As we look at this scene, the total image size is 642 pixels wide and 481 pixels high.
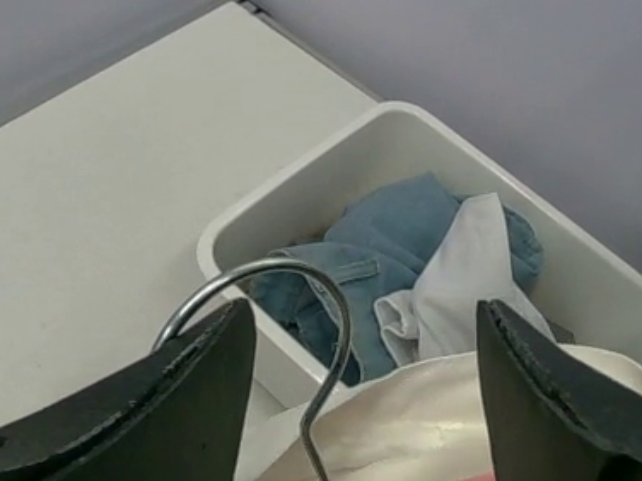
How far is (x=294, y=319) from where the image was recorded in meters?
0.538

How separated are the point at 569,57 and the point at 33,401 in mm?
642

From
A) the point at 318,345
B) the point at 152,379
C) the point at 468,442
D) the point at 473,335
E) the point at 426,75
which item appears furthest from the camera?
the point at 426,75

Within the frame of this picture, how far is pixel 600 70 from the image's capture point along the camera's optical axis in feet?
2.352

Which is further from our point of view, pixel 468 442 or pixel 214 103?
pixel 214 103

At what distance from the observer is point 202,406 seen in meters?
0.112

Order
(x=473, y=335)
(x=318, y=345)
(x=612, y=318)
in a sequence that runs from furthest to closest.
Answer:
(x=612, y=318)
(x=318, y=345)
(x=473, y=335)

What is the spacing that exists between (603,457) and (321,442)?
0.134m

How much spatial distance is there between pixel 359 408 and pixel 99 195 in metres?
0.600

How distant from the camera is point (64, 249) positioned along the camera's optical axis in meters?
0.691

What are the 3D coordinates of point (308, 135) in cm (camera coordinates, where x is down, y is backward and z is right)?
(-13.0, -83.8, -1.4)

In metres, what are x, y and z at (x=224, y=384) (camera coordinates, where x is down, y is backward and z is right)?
(0.027, -0.127, -0.018)

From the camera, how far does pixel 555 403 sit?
0.086 metres

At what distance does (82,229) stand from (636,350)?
55.1 cm

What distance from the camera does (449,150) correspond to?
2.108 feet

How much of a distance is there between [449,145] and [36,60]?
484mm

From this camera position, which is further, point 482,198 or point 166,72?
point 166,72

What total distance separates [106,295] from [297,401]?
231 mm

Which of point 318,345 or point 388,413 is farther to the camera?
point 318,345

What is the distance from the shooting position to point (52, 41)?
79.3 cm

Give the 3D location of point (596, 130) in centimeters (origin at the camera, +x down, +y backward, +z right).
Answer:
(-13.0, -76.4, 32.6)

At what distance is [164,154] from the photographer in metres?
0.782

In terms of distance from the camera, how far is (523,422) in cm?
10.1
